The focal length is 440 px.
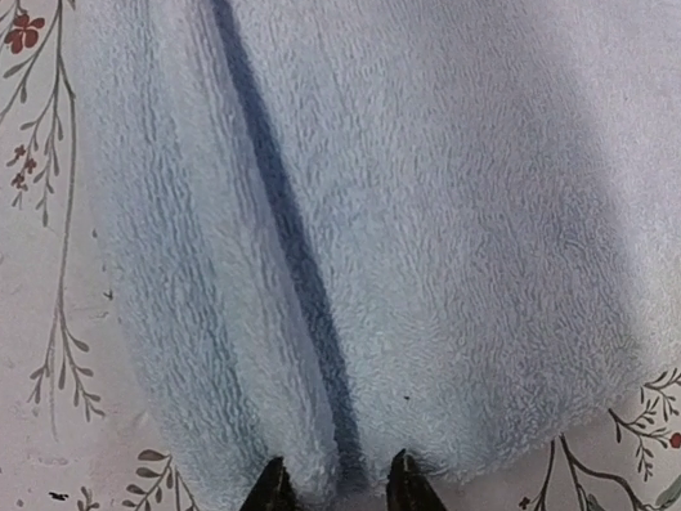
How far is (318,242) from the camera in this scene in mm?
97

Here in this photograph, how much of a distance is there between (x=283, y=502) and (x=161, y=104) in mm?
90

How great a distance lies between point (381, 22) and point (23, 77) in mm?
107

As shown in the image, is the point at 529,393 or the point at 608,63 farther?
the point at 608,63

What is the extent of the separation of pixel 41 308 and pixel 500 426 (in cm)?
12.0

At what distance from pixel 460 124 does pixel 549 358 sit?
0.064 meters

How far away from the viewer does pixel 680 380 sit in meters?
0.130

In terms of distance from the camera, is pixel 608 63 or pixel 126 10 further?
pixel 608 63

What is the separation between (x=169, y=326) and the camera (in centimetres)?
8.7

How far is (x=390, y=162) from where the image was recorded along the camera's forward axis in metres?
0.101

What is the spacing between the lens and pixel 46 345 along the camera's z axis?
0.096 m

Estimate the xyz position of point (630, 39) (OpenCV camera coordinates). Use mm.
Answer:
(107, -79, 124)

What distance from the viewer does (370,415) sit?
0.311ft

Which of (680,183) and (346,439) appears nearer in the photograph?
(346,439)

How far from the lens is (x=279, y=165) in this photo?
0.096 m

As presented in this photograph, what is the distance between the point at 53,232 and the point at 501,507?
0.151 metres

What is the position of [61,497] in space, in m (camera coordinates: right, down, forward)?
(-0.077, 0.067, 0.092)

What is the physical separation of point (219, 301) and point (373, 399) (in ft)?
0.133

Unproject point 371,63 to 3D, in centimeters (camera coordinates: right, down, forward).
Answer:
(0.8, -4.8, 10.3)

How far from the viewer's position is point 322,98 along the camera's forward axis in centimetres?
10.0

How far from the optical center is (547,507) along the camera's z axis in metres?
0.116
